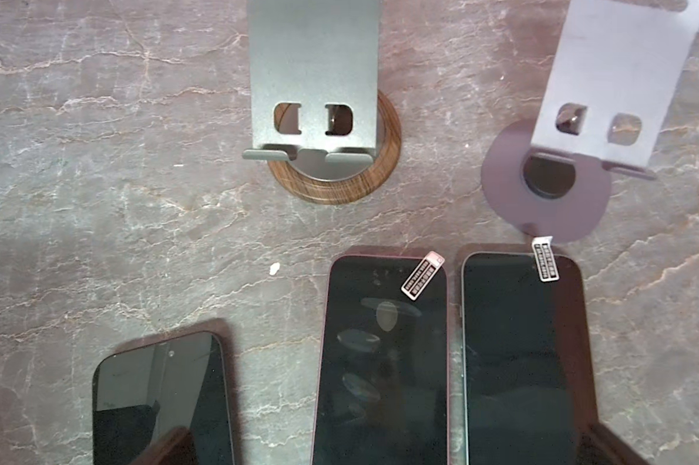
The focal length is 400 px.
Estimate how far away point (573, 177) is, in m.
0.260
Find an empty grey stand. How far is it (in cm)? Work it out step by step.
Position in the image: (314, 65)
Edges: (250, 73), (378, 75)
Apparent span = √((378 − 250)² + (75 − 73)²) = 128 px
True span ≈ 6.8 cm
Depth = focal length × true span ÷ apparent span = 400 × 6.8 ÷ 128 = 21.2 cm
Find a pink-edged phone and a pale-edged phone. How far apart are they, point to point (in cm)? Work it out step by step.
Pink-edged phone: at (379, 413), depth ≈ 21.0 cm
Pale-edged phone: at (526, 407), depth ≈ 21.1 cm
Difference in the image plane ≈ 7.8 cm
Depth difference = 21.1 − 21.0 = 0.1 cm
Straight-line distance = √(difference in the image plane² + depth difference²) = √(7.8² + 0.1²) = 7.8 cm
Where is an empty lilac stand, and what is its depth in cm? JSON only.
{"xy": [617, 73], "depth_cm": 19.4}
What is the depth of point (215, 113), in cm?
28.4
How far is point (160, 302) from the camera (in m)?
0.239
